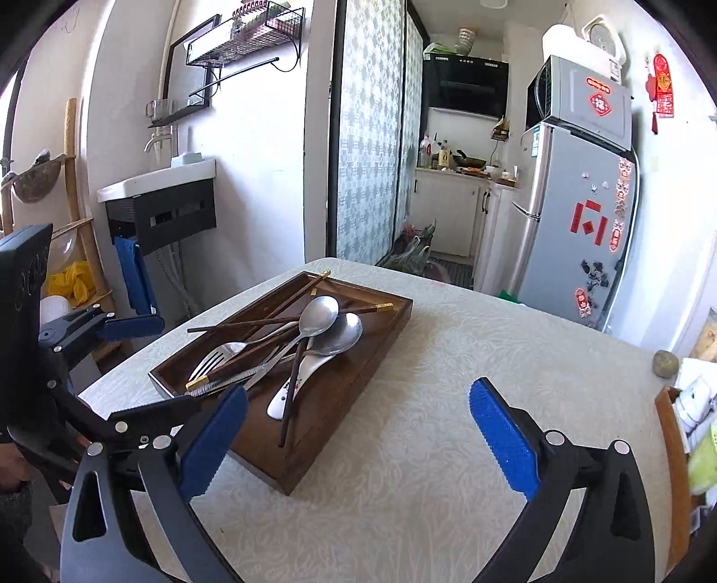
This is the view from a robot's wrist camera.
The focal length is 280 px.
The depth of pixel x=461, y=364 is 29.9cm.
The depth of pixel x=194, y=373 is 23.8cm.
The depth of pixel x=256, y=263 is 92.0cm.
The depth of pixel x=439, y=216 is 207.1cm.
The depth of pixel x=225, y=248 is 95.4cm.
The depth of pixel x=192, y=237 is 101.1cm.
Relative to the camera, pixel x=363, y=344 sits at a depth of 31.5cm.
